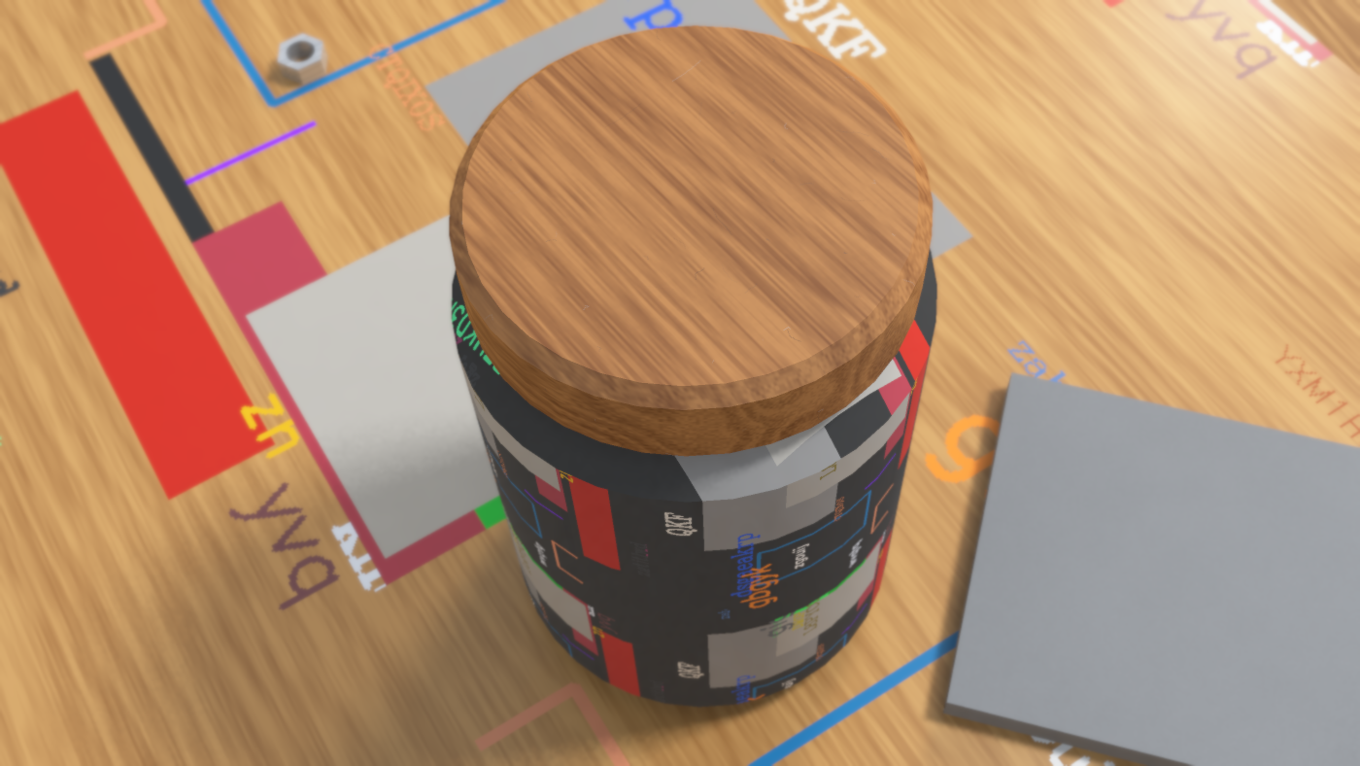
(1) For this image, determine the depth of the nut seen at <298, 52>. Use inches. Tell me briefly.
Solution: The depth is 13.2 inches.
(2) Where along the depth axis is the spot at <1173, 368>, counting from the camera (inches)? Tell me briefly.
Solution: 11.3 inches.
(3) What's the as-the-crow-flies distance from the nut seen at <298, 52> to the spot at <158, 471> (inches)? Tell me briefly.
Solution: approx 4.2 inches
